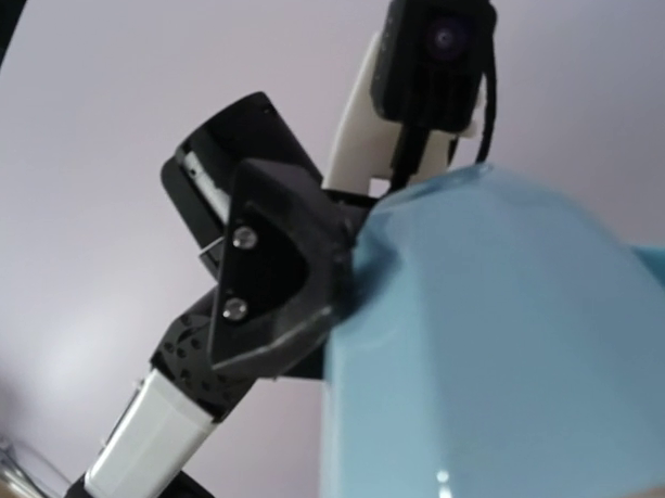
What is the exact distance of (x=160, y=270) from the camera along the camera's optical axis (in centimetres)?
67.6

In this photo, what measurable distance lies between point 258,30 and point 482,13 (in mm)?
477

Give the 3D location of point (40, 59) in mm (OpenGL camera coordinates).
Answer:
(-393, 256, -672)

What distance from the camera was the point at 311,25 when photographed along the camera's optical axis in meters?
0.597

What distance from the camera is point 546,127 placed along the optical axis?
56.0 cm

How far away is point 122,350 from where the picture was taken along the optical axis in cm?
70.3

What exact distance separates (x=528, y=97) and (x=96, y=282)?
57.7 centimetres

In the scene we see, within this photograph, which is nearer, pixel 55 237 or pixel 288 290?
pixel 288 290

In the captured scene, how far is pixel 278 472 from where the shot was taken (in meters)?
0.656

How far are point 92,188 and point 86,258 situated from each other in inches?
3.70

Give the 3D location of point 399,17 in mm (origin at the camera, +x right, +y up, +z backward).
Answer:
(23, 80, -184)

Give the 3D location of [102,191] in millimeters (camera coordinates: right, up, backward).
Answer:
(-295, 74, -677)

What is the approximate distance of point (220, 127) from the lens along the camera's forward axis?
24.8 cm

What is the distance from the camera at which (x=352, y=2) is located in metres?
0.586

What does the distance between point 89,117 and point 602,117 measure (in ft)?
2.013

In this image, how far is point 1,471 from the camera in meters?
0.743

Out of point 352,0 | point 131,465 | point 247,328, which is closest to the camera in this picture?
point 247,328

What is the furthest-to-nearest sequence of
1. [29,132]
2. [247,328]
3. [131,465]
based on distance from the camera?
[29,132] → [131,465] → [247,328]

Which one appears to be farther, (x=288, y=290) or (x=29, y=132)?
(x=29, y=132)

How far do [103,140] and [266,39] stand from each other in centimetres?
24.6

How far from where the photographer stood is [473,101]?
19.7 centimetres

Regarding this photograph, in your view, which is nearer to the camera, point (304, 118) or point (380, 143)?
point (380, 143)

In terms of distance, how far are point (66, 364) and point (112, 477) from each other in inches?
15.70
